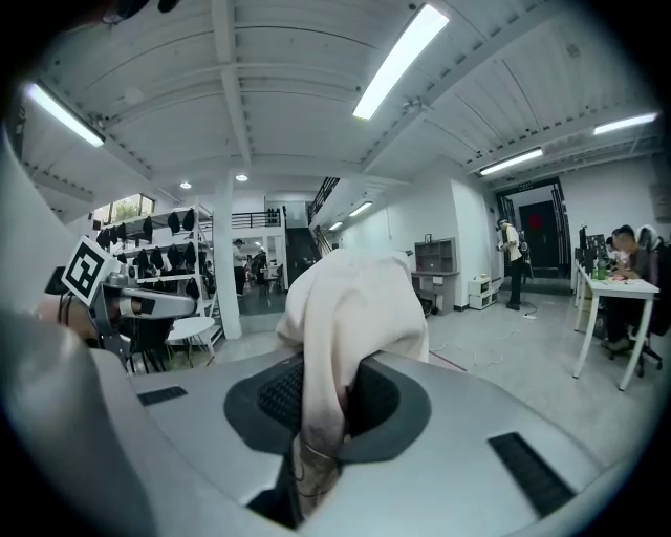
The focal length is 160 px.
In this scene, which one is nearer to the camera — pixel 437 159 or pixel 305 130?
pixel 305 130

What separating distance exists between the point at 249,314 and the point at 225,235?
1.313 meters

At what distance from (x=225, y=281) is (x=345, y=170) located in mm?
2754

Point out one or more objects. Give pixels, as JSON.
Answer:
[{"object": "pale pink garment", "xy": [351, 305]}, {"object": "white desk", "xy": [621, 286]}]

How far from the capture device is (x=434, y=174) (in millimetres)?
2559

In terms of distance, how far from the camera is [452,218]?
2.389 metres

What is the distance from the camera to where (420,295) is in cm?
310.2

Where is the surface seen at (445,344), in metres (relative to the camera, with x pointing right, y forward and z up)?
(1.271, 1.510, -0.909)

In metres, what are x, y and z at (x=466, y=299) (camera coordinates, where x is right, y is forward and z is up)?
(2.396, 2.391, -0.612)

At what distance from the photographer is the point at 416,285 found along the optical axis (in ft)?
10.581

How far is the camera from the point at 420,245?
304.5 centimetres

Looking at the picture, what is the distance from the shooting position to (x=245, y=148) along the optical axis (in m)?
1.745

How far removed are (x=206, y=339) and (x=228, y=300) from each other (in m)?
0.651

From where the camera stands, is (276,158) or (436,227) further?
(436,227)

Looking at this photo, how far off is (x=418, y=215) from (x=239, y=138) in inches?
136.04

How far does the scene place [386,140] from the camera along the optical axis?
1944 millimetres

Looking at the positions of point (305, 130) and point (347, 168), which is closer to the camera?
point (305, 130)

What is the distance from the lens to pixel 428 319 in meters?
2.316
